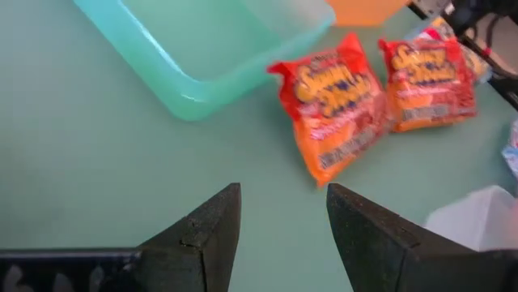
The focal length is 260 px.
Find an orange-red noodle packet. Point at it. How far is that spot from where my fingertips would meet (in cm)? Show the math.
Where the fingertips would meet: pixel (285, 194), depth ≈ 11.0 cm
Orange-red noodle packet: pixel (333, 98), depth ≈ 24.0 cm
Ahead = object depth - fingertip depth = 24.0 - 11.0 = 13.0 cm
Right of the fingertips ≈ 5.7 cm
Down from the fingertips ≈ -6.5 cm
Straight-line distance = √(ahead² + right² + down²) = √(13.0² + 5.7² + (-6.5)²) = 15.6 cm
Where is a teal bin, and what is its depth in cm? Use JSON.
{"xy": [200, 45], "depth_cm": 26.6}
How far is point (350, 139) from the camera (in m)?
0.247
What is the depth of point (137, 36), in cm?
17.7
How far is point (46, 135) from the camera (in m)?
0.181
